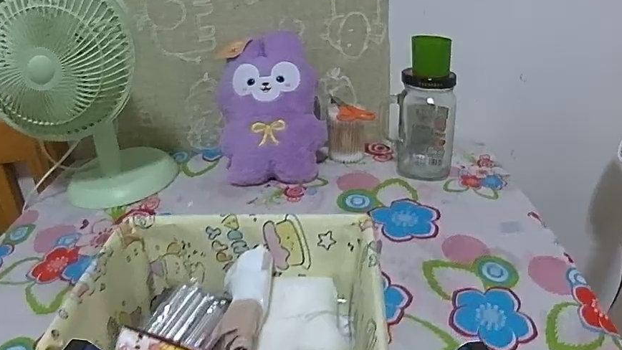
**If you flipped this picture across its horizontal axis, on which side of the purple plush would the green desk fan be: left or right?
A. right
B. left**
B. left

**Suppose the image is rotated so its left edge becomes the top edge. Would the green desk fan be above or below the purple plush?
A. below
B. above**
B. above

